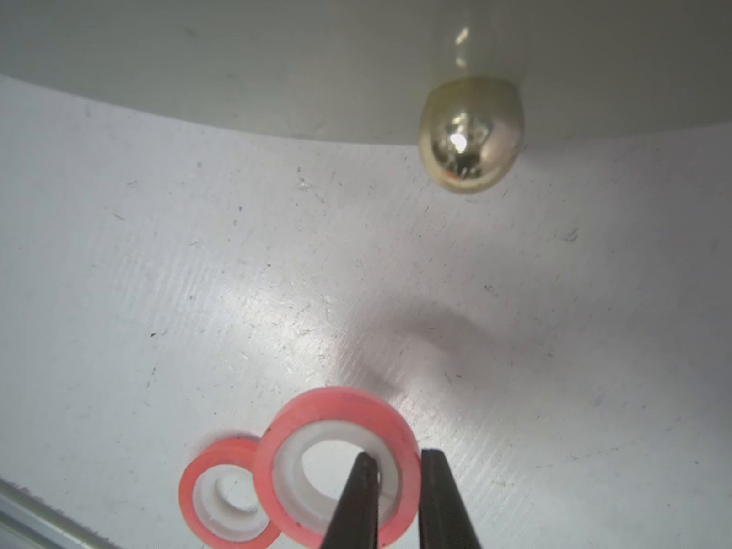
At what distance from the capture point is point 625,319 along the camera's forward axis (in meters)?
0.124

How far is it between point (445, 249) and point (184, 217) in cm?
11.3

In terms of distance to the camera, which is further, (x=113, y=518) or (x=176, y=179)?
(x=113, y=518)

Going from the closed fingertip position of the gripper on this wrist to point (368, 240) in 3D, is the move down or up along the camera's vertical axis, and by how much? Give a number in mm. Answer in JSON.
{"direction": "up", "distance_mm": 67}

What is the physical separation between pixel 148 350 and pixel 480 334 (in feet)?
0.501

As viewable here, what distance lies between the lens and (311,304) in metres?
0.136

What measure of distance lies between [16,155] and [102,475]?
14.6cm

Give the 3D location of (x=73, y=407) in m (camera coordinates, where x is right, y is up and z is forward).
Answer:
(-0.144, -0.061, 0.155)

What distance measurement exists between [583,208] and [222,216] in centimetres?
14.9

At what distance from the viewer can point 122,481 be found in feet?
0.520

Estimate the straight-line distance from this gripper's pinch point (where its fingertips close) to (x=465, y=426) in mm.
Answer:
59

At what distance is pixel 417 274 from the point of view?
12.9 centimetres

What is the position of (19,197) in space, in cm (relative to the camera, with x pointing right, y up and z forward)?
(-15.2, 3.1, 14.2)

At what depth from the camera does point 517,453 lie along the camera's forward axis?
0.136m

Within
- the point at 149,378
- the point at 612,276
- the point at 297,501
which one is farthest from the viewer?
the point at 149,378

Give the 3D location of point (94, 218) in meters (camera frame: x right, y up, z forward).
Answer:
(-0.119, 0.023, 0.140)

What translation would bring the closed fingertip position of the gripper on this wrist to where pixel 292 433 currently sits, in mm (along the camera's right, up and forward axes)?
(-31, 8, 1)

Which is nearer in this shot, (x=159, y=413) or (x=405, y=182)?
(x=405, y=182)

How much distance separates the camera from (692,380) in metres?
0.124

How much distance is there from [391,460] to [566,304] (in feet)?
0.308

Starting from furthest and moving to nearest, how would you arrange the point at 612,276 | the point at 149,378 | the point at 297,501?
1. the point at 149,378
2. the point at 612,276
3. the point at 297,501

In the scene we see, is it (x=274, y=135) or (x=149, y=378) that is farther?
(x=149, y=378)

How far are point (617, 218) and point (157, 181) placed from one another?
19.1 centimetres

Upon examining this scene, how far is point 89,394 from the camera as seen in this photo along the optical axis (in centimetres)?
15.3

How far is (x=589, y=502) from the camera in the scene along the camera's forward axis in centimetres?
13.5

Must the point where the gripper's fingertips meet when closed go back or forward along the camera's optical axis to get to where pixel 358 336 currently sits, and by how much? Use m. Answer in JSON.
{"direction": "forward", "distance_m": 0.043}

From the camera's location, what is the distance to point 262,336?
5.51 inches
